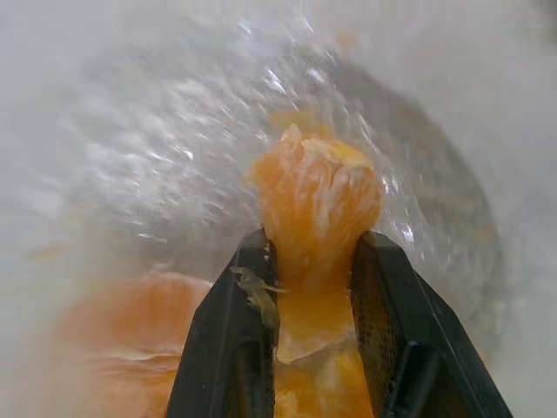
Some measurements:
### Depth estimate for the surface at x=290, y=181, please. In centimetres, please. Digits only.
8

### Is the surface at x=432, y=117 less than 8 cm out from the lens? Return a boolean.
false

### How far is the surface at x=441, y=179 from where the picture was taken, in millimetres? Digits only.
107

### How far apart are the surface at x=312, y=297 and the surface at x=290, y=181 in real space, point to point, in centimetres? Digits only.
3

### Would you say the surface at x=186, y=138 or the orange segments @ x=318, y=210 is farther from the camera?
surface at x=186, y=138

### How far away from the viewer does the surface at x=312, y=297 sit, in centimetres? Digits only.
9

